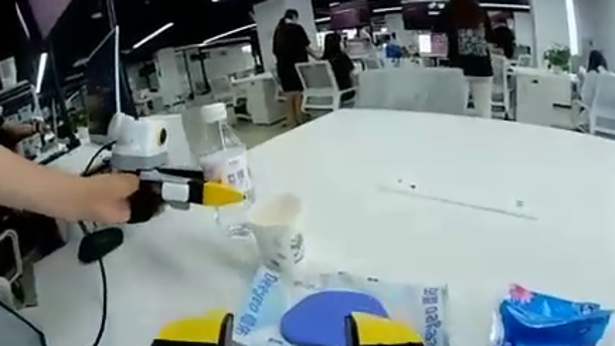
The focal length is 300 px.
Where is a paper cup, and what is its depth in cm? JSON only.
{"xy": [274, 219], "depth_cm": 34.9}
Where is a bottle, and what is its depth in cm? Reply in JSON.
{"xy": [223, 152], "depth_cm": 35.9}
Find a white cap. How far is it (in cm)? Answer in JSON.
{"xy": [213, 112], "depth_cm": 35.5}
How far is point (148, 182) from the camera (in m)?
0.338
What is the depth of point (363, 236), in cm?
40.4
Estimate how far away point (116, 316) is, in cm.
31.5
